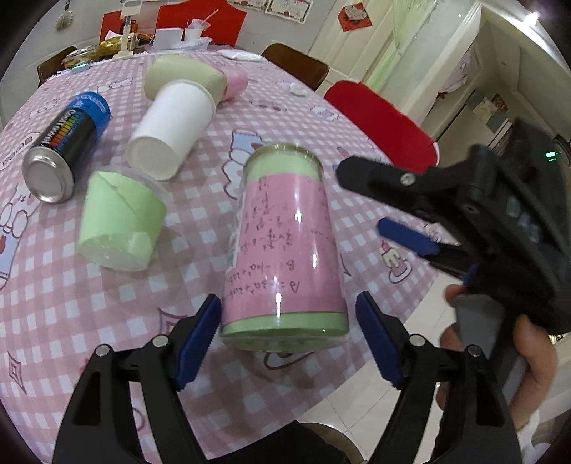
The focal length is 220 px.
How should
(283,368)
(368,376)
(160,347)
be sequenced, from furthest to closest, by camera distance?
(368,376), (283,368), (160,347)

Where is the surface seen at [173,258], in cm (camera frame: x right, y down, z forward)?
(-8.0, 1.4, 14.1)

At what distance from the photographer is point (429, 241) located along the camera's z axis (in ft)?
0.516

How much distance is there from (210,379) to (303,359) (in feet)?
0.209

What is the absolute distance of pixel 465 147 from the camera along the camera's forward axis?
7.551 feet

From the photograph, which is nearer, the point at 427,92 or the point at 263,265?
the point at 263,265

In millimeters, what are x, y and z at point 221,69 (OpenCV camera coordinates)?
(-97, -251, 246)

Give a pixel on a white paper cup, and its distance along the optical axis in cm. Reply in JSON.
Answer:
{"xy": [171, 132], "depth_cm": 14.3}

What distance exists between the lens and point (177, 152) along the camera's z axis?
0.150 m

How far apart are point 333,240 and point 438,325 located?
1.706 m

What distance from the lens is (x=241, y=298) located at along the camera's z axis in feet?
0.301

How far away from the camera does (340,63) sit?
166.6cm

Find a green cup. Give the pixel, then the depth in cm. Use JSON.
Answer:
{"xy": [120, 221], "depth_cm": 9.0}

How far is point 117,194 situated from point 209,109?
0.467 ft

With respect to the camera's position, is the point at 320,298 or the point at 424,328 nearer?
the point at 320,298

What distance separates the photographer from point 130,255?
0.334 ft

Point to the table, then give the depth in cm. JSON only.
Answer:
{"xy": [107, 321], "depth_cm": 9.7}

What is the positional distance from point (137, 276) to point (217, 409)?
100mm

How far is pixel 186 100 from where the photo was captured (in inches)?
6.17

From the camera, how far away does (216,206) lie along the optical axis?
0.591 ft
